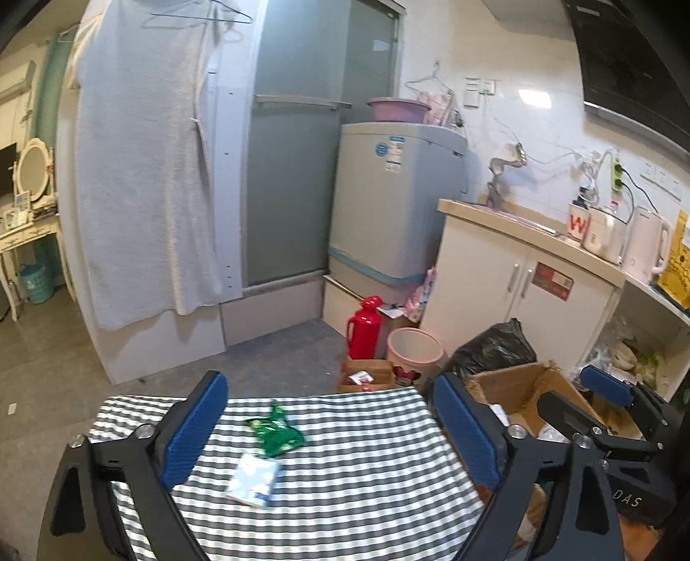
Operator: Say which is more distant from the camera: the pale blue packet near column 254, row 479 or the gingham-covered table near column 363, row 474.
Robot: the gingham-covered table
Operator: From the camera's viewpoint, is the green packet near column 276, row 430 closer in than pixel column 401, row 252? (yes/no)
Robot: yes
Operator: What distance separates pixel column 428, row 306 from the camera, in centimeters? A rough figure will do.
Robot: 114 cm
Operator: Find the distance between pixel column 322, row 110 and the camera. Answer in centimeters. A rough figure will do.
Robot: 112 cm
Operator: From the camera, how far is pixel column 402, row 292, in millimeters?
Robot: 1190 mm
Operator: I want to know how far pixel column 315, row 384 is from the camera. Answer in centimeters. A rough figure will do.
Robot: 113 cm
